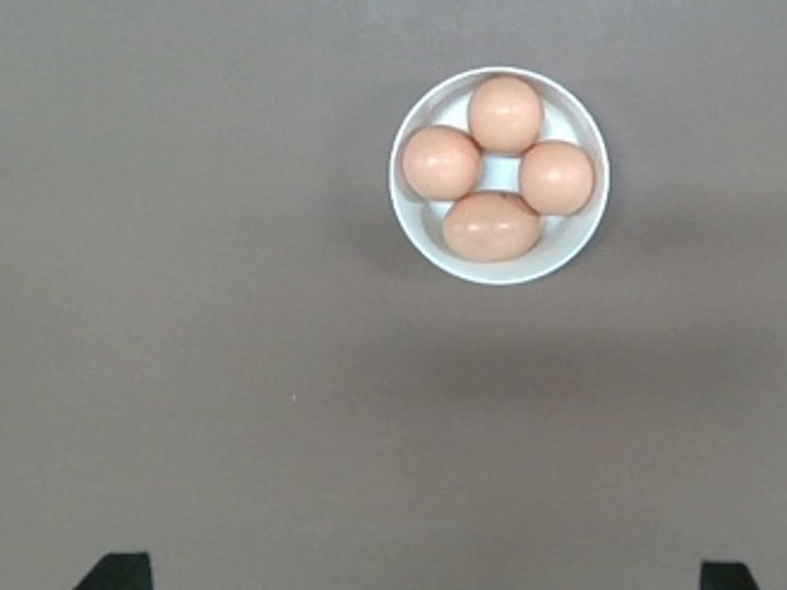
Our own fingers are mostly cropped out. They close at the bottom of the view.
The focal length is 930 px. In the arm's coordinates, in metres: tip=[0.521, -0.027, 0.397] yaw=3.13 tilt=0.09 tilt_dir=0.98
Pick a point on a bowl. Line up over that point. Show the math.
Bowl: at (500, 262)
Going straight down, the gripper lands at: (500, 227)
Offset right in the image ≈ -0.001 m
Offset up in the image ≈ -0.021 m
Image right, in the arm's axes = (cos(yaw), sin(yaw)) = (cos(3.13), sin(3.13)) = (-1.000, 0.012)
Image up, in the arm's axes = (-sin(yaw), cos(yaw)) = (-0.012, -1.000)
Move = offset right × image right + offset up × image up = -0.001 × (-1.000, 0.012) + (-0.021) × (-0.012, -1.000) = (0.001, 0.021) m
Goal = tip + move = (0.521, -0.027) + (0.001, 0.021) = (0.522, -0.006) m
Length of the move = √(0.001² + 0.021²) = 0.021 m
Lined up to begin with (within 0.02 m)? 0.021 ≥ 0.02, so no
